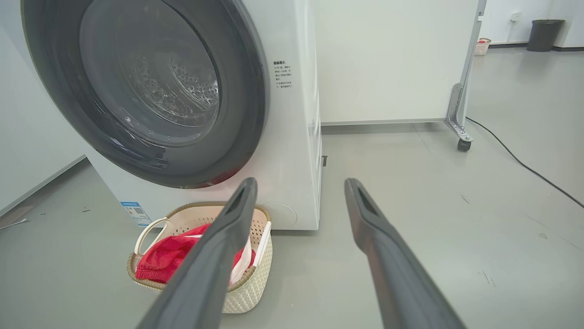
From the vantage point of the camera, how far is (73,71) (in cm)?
42.8

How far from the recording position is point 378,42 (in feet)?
2.75

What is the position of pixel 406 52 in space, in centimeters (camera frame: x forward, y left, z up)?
(84.6, -44.8, 42.9)

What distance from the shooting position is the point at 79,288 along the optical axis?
22.27 inches

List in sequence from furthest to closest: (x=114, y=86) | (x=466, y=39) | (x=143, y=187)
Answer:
(x=466, y=39) → (x=143, y=187) → (x=114, y=86)

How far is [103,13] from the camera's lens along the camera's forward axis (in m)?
0.38

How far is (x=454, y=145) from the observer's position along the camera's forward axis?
3.006 ft

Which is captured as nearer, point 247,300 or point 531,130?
point 247,300

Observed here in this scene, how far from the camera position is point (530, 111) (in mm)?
1073

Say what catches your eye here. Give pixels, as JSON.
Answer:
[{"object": "dark bin", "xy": [545, 34]}, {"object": "black cable", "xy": [524, 166]}]

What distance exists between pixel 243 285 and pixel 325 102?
0.82 m

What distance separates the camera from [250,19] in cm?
33.4

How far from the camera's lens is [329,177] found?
0.84 metres

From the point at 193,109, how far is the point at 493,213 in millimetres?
831

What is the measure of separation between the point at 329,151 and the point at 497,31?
2.89m

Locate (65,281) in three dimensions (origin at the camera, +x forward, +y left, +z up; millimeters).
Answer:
(589, 624, -325)

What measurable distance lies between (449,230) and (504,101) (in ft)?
3.75

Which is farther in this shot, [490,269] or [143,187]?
[143,187]
